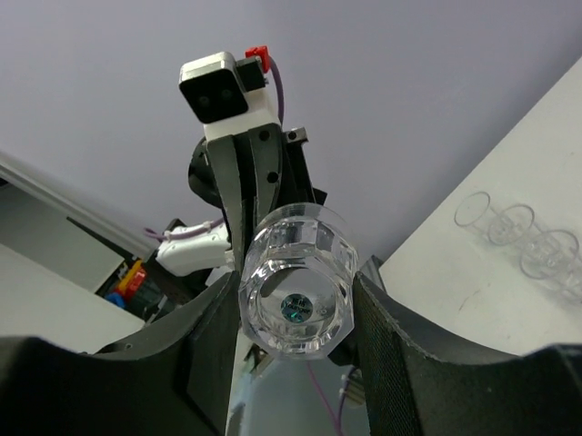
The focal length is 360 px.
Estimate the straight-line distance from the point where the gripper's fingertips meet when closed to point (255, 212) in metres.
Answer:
0.098

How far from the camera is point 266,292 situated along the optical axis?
0.451ft

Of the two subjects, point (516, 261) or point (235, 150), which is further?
point (516, 261)

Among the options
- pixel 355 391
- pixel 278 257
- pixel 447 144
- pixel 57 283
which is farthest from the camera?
pixel 57 283

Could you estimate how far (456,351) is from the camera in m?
0.066

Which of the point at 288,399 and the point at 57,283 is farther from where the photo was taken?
the point at 57,283

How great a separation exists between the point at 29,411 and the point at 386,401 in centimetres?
7.1

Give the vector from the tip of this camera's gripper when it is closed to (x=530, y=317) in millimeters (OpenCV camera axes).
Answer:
(289, 98, 288)

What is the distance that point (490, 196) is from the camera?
2.064ft

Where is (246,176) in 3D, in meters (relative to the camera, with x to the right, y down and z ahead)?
(-0.037, -0.034, 0.261)

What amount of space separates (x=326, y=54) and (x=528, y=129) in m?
0.395

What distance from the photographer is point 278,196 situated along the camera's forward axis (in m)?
0.239

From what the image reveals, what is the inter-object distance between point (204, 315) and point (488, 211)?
629mm

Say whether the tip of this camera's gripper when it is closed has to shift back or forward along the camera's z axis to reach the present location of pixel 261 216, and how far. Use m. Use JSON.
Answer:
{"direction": "forward", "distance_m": 0.079}

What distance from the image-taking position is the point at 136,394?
5.3 centimetres

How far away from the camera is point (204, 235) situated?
0.483 meters

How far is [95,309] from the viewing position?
102.53 inches

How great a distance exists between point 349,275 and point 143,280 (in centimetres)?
311.9

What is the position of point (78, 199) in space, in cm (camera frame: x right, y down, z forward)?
(-49.1, -5.5, 79.3)

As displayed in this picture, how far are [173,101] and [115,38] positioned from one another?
0.144m

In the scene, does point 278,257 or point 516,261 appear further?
point 516,261

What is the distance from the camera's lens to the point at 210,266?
51.0 centimetres

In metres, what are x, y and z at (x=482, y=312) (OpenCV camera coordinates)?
(0.261, 0.127, 0.504)

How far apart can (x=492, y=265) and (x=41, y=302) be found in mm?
2893

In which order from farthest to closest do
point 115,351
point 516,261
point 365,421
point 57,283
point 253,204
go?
point 57,283
point 365,421
point 516,261
point 253,204
point 115,351

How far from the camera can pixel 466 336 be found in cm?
50.4

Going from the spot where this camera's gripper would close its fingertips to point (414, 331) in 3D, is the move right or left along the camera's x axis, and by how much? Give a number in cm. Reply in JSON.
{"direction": "right", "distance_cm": 2.8}
